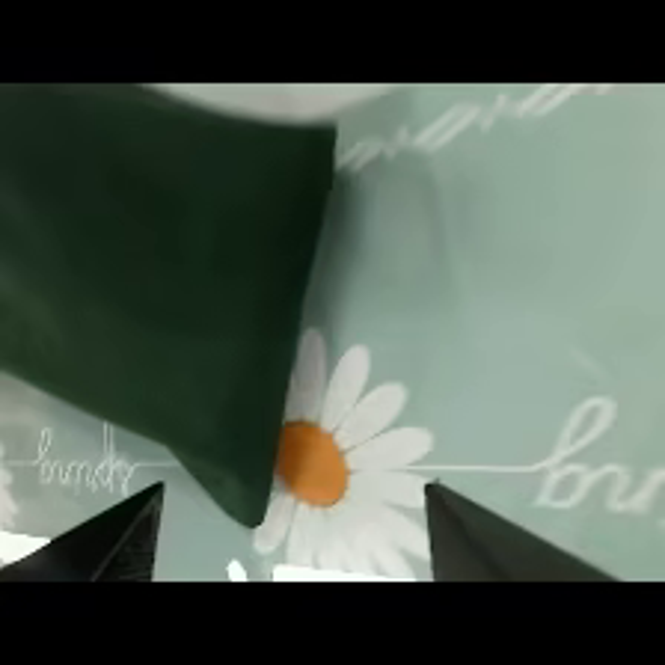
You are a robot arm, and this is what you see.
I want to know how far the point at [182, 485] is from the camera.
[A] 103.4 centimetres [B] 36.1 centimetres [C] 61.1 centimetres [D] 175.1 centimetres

B

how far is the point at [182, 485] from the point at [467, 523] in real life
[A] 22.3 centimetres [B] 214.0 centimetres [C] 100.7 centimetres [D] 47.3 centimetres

A

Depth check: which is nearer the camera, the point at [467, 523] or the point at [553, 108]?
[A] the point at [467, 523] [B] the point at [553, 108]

A

